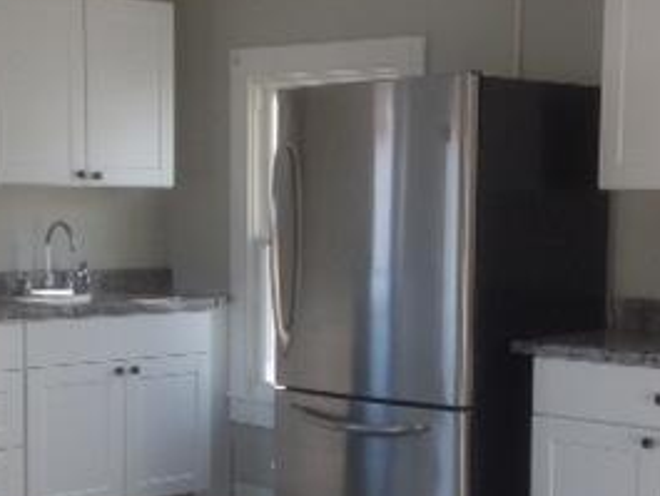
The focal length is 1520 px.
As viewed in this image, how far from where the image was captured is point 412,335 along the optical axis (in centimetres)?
443

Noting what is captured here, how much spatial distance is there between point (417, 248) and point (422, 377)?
0.38 m

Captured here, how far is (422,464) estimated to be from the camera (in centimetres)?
443

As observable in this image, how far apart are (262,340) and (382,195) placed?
67.8 inches

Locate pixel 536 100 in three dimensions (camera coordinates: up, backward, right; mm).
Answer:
(426, -4492, 602)

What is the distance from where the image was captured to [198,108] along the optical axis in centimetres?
631

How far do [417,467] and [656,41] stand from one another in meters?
1.39

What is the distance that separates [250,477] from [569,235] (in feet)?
6.64

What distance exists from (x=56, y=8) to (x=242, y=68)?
83cm

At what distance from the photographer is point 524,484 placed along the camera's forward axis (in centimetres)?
452

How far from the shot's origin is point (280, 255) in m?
4.78

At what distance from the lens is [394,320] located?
14.6 ft

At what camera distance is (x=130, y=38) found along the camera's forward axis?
19.2 feet

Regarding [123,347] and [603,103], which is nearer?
[603,103]

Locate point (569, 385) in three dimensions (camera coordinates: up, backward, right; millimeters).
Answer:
(-385, -4258, 671)

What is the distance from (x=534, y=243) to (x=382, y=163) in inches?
20.1

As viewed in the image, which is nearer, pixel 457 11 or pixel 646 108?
pixel 646 108

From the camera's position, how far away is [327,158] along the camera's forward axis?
15.2 ft

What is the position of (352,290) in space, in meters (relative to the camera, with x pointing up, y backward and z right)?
(-0.13, -4.57, 0.07)

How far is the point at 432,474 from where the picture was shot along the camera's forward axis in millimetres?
4406

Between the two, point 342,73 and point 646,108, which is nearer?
point 646,108
